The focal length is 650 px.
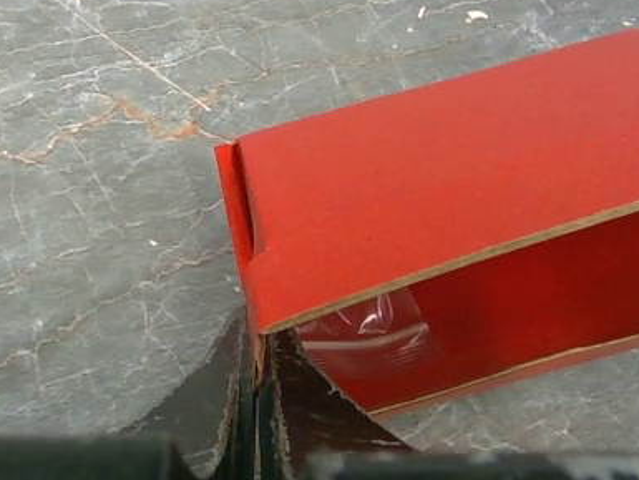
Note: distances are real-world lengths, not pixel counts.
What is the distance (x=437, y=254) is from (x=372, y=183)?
0.036m

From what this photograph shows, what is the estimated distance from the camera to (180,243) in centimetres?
19.1

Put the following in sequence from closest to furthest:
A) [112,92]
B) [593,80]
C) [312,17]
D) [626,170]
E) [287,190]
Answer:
[626,170]
[287,190]
[593,80]
[112,92]
[312,17]

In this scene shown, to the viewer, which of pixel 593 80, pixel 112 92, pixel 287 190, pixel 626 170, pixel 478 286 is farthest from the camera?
pixel 112 92

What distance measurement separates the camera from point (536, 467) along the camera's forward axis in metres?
0.034

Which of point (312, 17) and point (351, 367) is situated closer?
point (351, 367)

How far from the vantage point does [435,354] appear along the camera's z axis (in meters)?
0.172

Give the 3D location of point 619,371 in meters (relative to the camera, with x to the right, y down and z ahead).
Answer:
(0.083, 0.037, 0.187)

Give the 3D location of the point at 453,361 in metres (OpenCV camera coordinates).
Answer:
(0.035, 0.032, 0.172)

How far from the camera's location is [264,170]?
154 millimetres

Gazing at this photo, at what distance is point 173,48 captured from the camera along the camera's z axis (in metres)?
0.238

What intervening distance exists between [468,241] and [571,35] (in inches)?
7.94

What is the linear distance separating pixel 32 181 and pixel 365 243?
0.131 meters

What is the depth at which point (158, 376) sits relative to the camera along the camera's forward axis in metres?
0.168

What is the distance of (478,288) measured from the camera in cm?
18.1

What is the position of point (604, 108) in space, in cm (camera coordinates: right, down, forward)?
(6.1, -2.8, 14.3)

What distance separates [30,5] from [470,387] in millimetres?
209

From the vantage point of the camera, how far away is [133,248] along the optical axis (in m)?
0.188

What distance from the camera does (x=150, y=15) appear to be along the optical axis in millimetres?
246

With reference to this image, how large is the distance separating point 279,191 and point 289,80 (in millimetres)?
107

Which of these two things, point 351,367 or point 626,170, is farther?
point 351,367

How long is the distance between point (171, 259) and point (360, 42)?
12.0cm

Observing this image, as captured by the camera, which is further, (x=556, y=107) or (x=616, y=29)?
(x=616, y=29)
